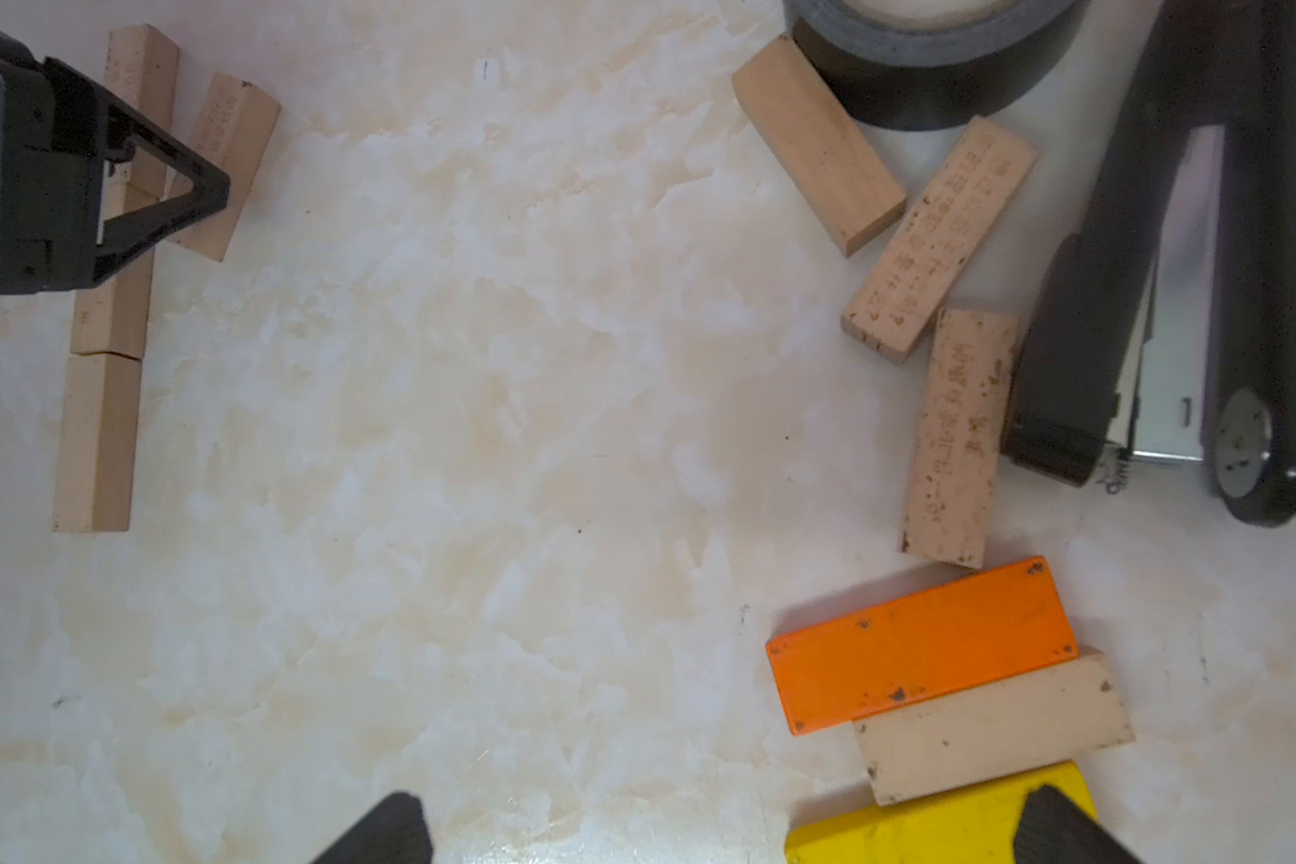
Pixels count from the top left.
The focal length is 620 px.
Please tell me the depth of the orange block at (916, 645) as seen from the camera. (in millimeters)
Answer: 190
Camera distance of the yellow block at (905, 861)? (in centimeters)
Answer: 18.3
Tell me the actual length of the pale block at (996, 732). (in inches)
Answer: 2.9
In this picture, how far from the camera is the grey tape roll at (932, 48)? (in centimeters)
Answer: 19.2
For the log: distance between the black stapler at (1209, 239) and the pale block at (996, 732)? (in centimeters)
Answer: 14.6
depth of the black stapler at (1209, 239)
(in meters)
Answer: 0.175
